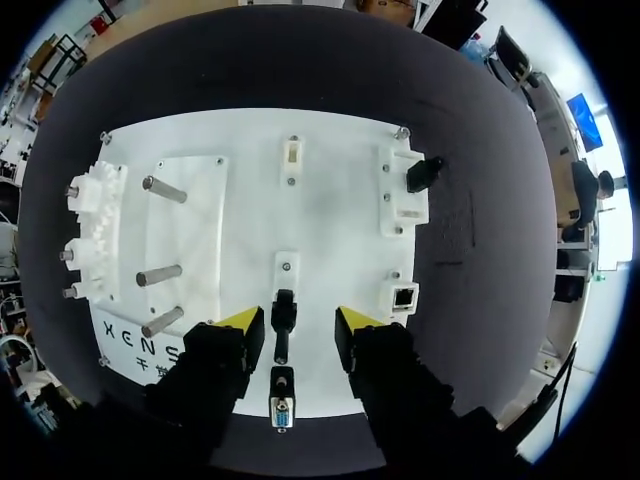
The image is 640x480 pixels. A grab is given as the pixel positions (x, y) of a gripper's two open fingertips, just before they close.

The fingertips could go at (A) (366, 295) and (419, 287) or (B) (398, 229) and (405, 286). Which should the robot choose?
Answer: A

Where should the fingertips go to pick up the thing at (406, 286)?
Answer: [[380, 323], [408, 266]]

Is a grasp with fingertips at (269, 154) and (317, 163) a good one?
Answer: Yes

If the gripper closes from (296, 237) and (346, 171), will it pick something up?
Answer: No

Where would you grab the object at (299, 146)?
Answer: [[267, 157], [318, 165]]

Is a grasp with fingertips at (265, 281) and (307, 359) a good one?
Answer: Yes

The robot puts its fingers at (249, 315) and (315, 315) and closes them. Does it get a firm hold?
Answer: Yes

